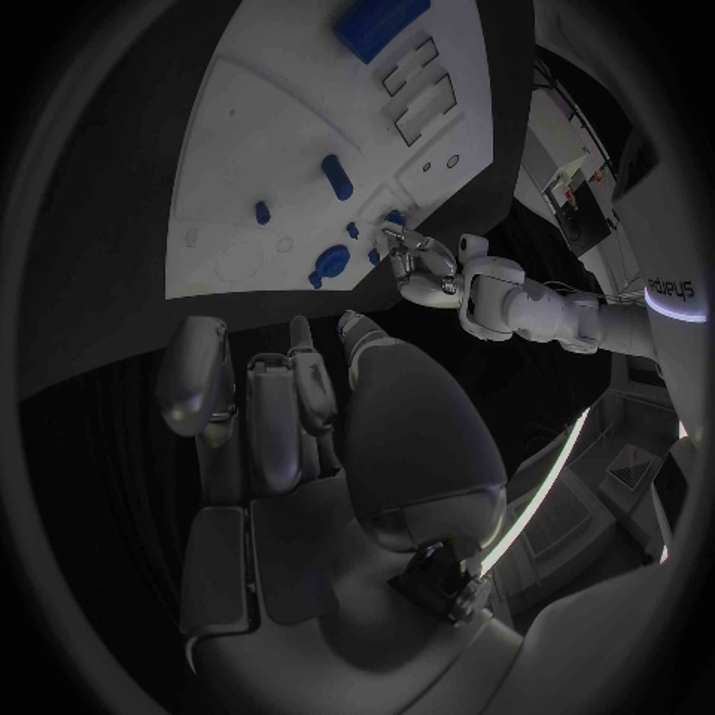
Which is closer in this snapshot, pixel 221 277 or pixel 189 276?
pixel 189 276

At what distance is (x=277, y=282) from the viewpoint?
0.981 feet

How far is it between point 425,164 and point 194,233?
0.917 ft

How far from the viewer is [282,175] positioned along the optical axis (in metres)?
0.14

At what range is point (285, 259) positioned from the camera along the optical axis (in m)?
0.26

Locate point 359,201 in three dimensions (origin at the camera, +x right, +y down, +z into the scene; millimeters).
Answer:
(9, -166, 235)

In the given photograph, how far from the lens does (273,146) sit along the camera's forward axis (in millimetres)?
115

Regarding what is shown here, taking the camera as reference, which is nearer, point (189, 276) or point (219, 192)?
point (219, 192)

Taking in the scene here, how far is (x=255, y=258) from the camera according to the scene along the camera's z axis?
0.747ft

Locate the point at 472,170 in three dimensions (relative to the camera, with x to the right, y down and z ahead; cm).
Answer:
(20.5, -25.7, 24.7)

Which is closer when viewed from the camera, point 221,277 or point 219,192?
point 219,192

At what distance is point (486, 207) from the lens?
39.8 cm

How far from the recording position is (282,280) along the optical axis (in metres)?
0.30

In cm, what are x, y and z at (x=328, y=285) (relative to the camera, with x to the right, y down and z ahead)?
(-5.1, -12.1, 40.5)

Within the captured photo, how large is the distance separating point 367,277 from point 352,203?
24.8 cm

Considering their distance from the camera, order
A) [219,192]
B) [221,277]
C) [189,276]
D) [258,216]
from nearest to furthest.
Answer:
[219,192], [258,216], [189,276], [221,277]

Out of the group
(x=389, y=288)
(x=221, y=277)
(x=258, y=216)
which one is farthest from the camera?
(x=389, y=288)

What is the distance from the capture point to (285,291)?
339 millimetres

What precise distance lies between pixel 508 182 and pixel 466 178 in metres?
0.20

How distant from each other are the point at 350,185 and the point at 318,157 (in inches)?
1.54

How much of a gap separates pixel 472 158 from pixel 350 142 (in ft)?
0.73

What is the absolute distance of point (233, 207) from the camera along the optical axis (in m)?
0.14

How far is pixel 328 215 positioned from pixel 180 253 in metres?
0.18
